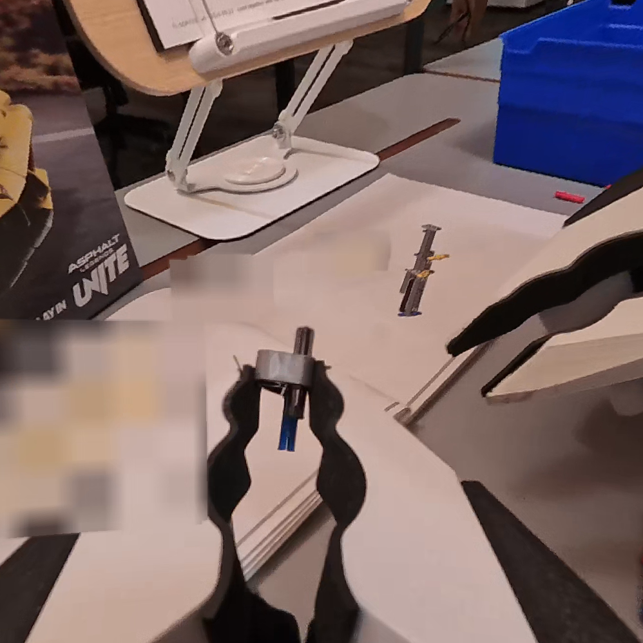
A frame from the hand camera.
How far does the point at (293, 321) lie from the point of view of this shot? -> 349 mm.
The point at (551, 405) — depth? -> 283 mm.
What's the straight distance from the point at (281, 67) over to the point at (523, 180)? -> 2260 mm.
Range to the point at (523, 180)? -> 530 mm.
